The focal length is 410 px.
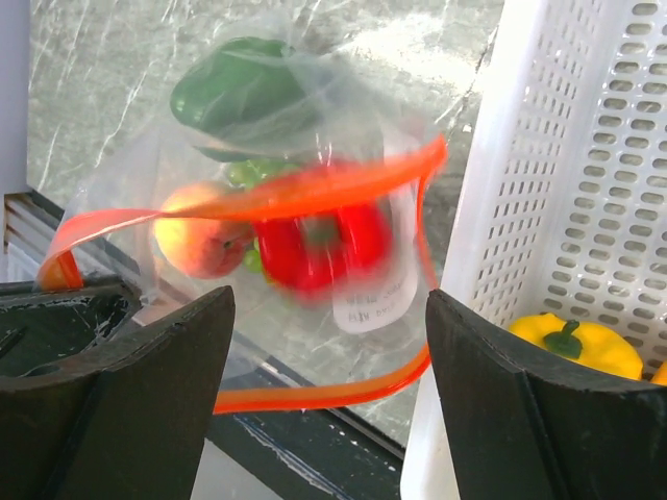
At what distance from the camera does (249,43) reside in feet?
1.024

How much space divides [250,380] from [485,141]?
1.113ft

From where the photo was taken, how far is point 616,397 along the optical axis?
4.5cm

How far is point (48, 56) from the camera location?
46.4 centimetres

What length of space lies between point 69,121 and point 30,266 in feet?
0.773

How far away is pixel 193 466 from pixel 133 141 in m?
0.389

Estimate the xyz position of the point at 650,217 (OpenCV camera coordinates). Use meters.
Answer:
(0.176, -0.018, 0.230)

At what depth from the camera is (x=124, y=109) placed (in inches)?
16.63

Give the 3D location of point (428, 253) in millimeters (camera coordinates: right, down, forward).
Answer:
(61, 4, 286)

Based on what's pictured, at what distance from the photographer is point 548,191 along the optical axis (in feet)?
0.759

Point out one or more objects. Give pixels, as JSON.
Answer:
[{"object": "clear zip-top bag", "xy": [312, 146]}, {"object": "orange-red zipper", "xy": [312, 191]}]

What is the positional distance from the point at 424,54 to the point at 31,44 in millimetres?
476

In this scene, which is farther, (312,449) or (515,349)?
(312,449)

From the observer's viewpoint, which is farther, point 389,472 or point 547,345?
point 389,472

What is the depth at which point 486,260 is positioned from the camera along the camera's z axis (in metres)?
0.193

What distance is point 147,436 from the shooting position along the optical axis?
0.286 feet

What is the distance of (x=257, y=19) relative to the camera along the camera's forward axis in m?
0.327

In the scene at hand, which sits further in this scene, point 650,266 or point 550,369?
point 650,266
